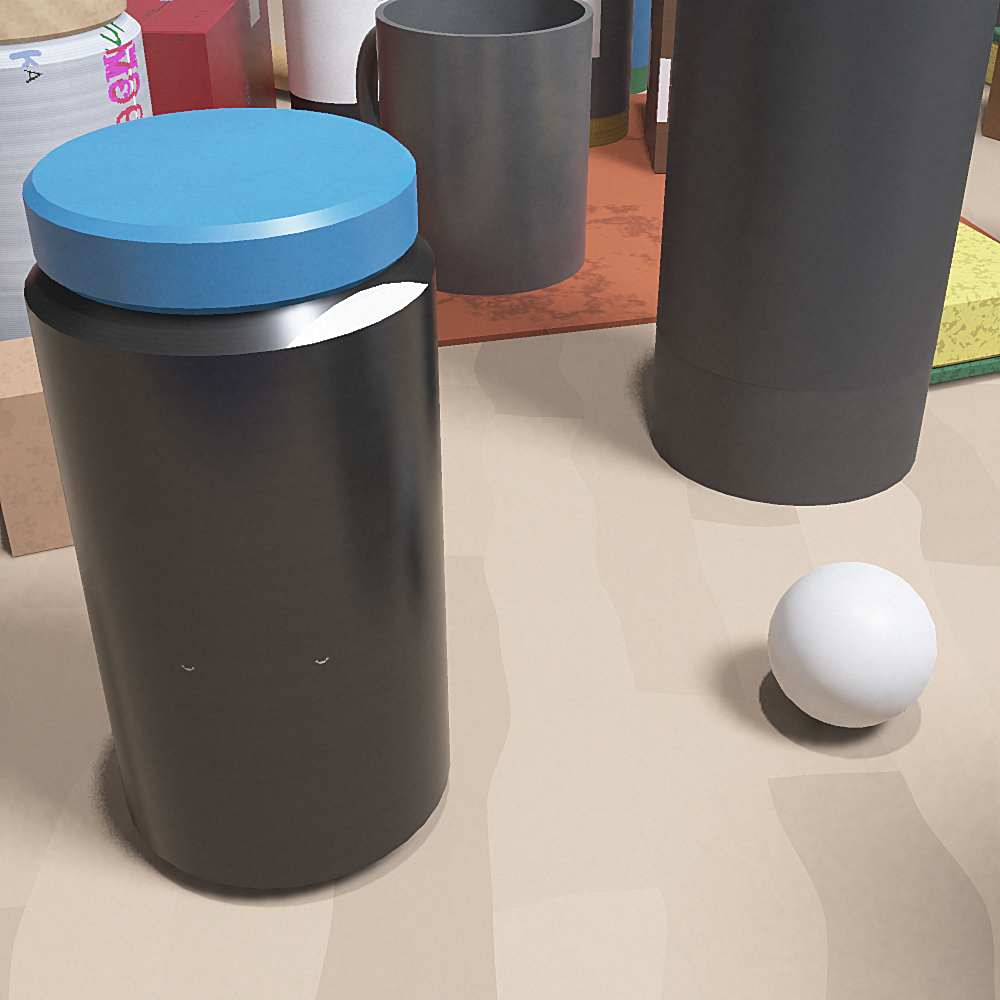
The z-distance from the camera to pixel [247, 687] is 25.7 centimetres.
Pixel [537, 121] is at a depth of 52.1 centimetres.
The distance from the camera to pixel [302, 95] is 65.0 centimetres.
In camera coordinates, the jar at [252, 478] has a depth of 23.4 centimetres.
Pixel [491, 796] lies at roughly 31.7 centimetres from the camera.
